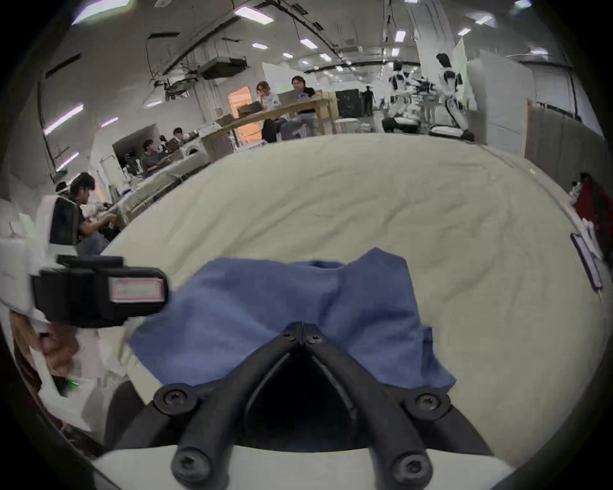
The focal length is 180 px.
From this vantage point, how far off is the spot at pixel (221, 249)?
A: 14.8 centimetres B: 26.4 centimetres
B
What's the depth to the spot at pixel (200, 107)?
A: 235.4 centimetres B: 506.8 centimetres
B
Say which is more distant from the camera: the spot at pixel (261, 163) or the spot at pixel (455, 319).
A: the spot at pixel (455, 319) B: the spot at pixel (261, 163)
B
